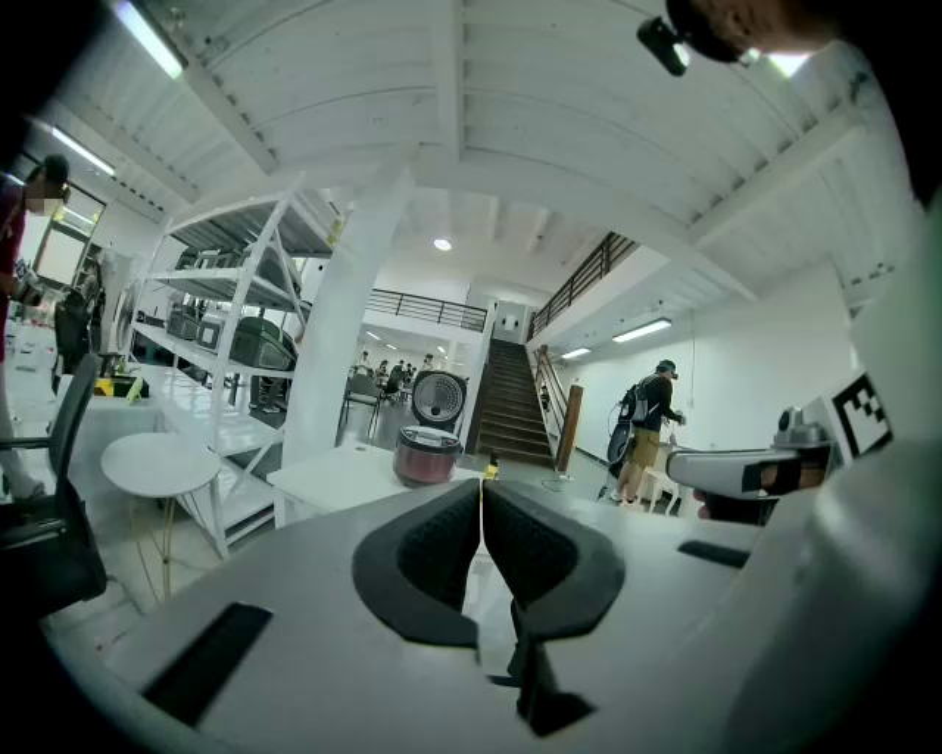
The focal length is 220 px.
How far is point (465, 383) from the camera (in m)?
1.07
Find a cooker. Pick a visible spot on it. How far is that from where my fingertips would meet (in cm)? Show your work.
Where the fingertips would meet: pixel (491, 475), depth ~ 11.0 cm
Cooker: pixel (429, 457), depth ~ 71.9 cm
Ahead = object depth - fingertip depth = 71.9 - 11.0 = 60.9 cm
Right of the fingertips ~ -16.9 cm
Down from the fingertips ~ 23.3 cm
Straight-line distance = sqrt(ahead**2 + right**2 + down**2) = sqrt(60.9**2 + (-16.9)**2 + 23.3**2) = 67.4 cm
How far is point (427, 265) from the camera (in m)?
6.45
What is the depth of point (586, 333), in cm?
412.1
